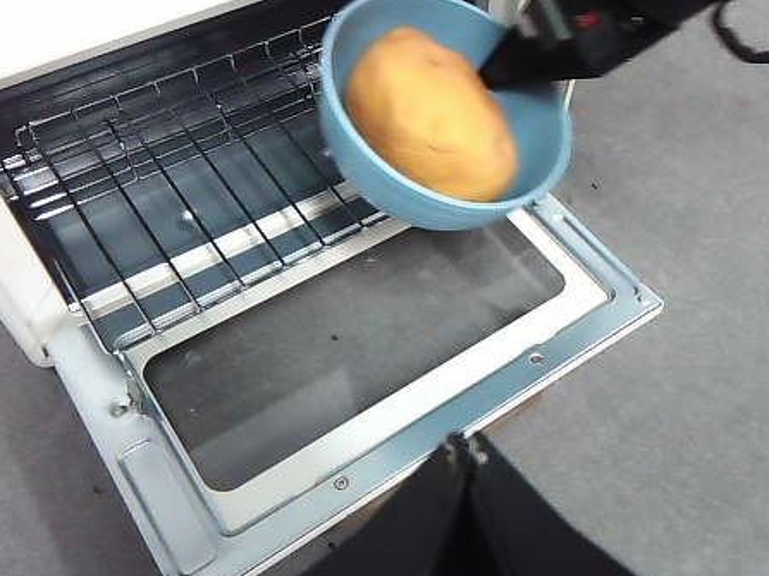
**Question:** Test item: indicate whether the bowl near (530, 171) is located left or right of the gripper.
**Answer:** right

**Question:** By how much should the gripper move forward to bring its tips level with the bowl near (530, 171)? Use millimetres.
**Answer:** 311

